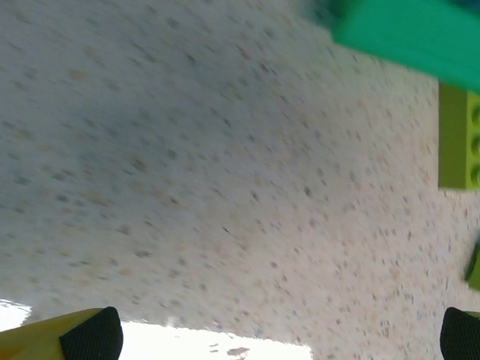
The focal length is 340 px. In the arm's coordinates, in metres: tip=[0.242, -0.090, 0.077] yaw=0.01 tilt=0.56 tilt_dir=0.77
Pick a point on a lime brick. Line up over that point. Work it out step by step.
Lime brick: pixel (474, 139)
Spot straight below the gripper: (220, 265)
Error right in the image ≈ 0.137 m
Error up in the image ≈ 0.060 m
Image right, in the arm's axes = (cos(yaw), sin(yaw)) = (cos(0.01), sin(0.01)) = (1.000, 0.010)
Image up, in the arm's axes = (-sin(yaw), cos(yaw)) = (-0.010, 1.000)
Move = error right · image right + error up · image up = 0.137 · (1.000, 0.010) + 0.060 · (-0.010, 1.000) = (0.136, 0.061) m
New position = tip + move = (0.242, -0.090) + (0.136, 0.061) = (0.378, -0.029) m
Length of the move = √(0.136² + 0.061²) = 0.149 m
Already lined up (within 0.02 m)? 0.149 ≥ 0.02, so no
